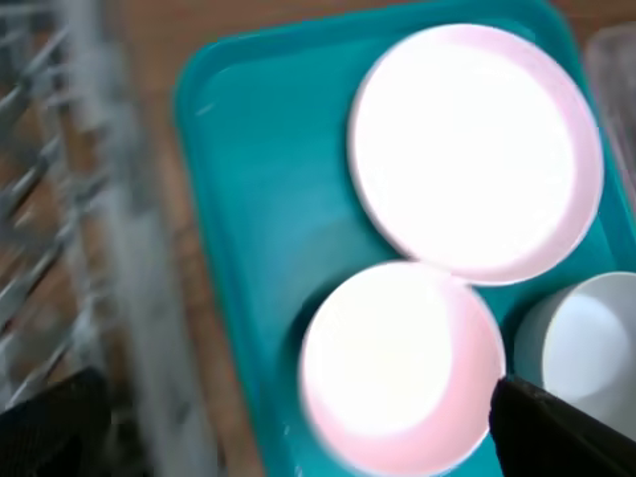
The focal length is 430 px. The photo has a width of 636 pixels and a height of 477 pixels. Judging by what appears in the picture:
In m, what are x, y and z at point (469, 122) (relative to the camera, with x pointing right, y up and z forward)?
(0.112, 0.086, 0.322)

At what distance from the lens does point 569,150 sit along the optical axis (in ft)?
1.07

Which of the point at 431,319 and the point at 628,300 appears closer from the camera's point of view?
the point at 431,319

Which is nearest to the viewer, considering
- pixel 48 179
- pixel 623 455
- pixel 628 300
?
pixel 623 455

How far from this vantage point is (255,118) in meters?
0.29

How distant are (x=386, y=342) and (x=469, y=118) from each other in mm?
176

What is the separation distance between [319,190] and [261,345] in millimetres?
111

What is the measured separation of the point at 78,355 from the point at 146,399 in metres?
0.05

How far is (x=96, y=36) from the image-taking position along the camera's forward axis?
270 mm

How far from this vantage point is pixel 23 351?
0.24 meters

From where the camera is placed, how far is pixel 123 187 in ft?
0.86

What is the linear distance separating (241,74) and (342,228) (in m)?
0.13

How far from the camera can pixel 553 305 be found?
0.29 metres

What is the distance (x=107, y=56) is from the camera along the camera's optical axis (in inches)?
10.69

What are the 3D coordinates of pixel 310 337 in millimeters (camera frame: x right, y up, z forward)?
(-4, -54, 236)

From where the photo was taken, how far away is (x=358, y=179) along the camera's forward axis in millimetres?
281

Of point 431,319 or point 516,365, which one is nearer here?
point 431,319
